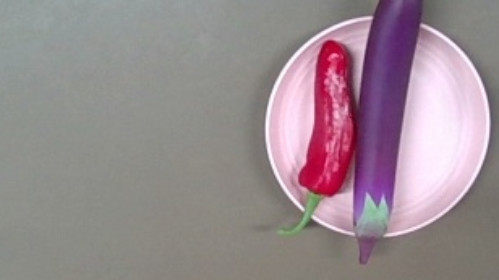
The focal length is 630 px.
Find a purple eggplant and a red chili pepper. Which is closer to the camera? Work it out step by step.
Purple eggplant: pixel (400, 7), depth ≈ 48.6 cm
Red chili pepper: pixel (331, 144), depth ≈ 54.8 cm
Compare the depths: 48.6 < 54.8
Closer: purple eggplant
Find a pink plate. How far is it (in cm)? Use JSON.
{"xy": [443, 149], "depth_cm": 58.0}
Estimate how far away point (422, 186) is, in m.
0.589
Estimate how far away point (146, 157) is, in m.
0.600
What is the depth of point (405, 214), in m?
0.591
